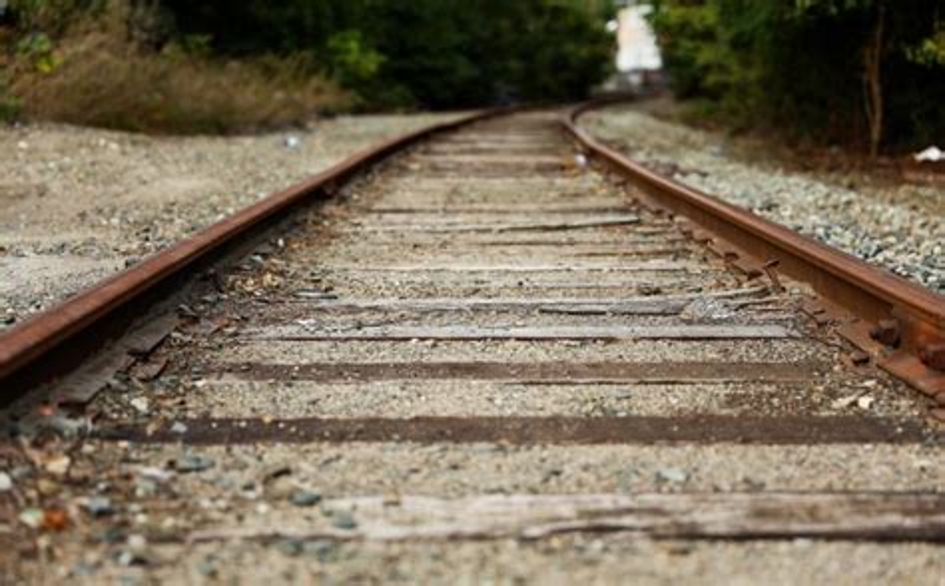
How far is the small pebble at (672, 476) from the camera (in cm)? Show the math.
Endpoints: (657, 475), (687, 475)
Physical span: about 6.4 cm
Span in the image = 687 - 657 = 30 px
Focal length: about 1210 px
Depth = focal length * physical span / span in the image = 1210 * 6.4 / 30 = 258.1 cm
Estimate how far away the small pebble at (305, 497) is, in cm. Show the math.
Endpoints: (290, 498), (321, 498)
Physical span: about 6.5 cm
Span in the image = 321 - 290 = 31 px
Depth = focal length * physical span / span in the image = 1210 * 6.5 / 31 = 253.7 cm
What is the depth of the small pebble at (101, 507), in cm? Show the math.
Endpoints: (85, 506), (113, 506)
Physical span: about 5.5 cm
Span in the image = 113 - 85 = 28 px
Depth = focal length * physical span / span in the image = 1210 * 5.5 / 28 = 237.7 cm
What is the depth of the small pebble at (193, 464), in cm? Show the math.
Endpoints: (173, 465), (213, 461)
Physical span: about 9.0 cm
Span in the image = sqrt((213 - 173)^2 + (465 - 461)^2) = 40 px
Depth = focal length * physical span / span in the image = 1210 * 9.0 / 40 = 272.2 cm
